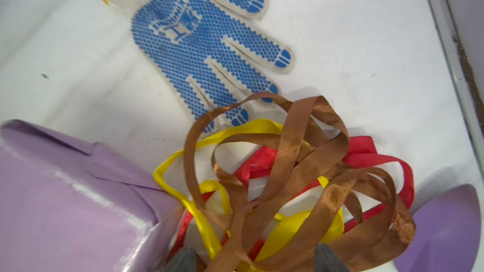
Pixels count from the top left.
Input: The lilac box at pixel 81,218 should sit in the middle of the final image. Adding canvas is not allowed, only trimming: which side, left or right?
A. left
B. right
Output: B
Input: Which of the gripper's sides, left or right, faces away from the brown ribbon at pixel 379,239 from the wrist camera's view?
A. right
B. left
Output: B
